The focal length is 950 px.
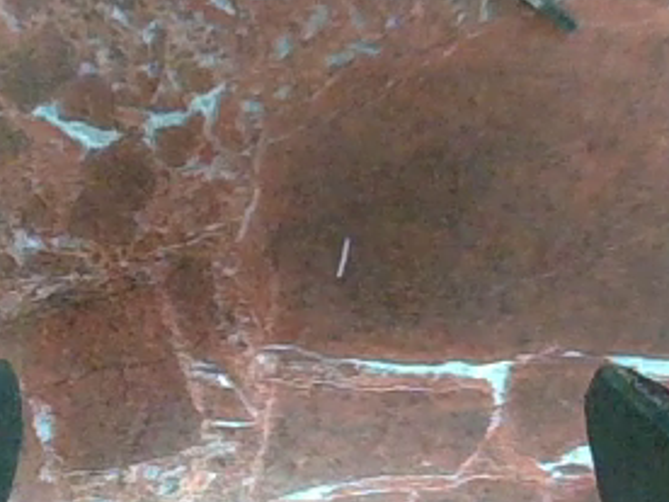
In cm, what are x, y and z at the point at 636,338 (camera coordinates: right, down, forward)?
(6.1, 1.8, 19.3)

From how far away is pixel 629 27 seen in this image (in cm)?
18.5

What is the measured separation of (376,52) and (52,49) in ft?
0.191

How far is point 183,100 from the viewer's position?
17.0cm

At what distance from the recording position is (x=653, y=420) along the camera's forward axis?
123mm

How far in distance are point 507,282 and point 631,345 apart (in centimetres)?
3.0

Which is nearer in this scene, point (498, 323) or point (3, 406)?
point (3, 406)

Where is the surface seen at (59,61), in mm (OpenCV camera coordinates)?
(-48, -33, 165)

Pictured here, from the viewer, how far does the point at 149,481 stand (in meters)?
0.176

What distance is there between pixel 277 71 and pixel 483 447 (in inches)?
3.28

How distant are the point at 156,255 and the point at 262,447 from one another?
0.042 meters

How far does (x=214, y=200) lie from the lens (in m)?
0.173

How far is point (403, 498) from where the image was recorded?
18.6 cm

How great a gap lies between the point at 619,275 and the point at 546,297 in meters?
0.016

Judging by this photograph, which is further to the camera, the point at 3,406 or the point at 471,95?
the point at 471,95

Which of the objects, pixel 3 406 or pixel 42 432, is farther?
pixel 42 432

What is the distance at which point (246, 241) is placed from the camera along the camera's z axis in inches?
6.88

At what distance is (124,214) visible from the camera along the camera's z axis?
17.0 centimetres

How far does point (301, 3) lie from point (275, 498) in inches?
3.65

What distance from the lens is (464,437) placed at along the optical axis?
18.7 cm

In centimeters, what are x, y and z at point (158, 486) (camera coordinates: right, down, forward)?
(-3.3, 4.4, 17.6)
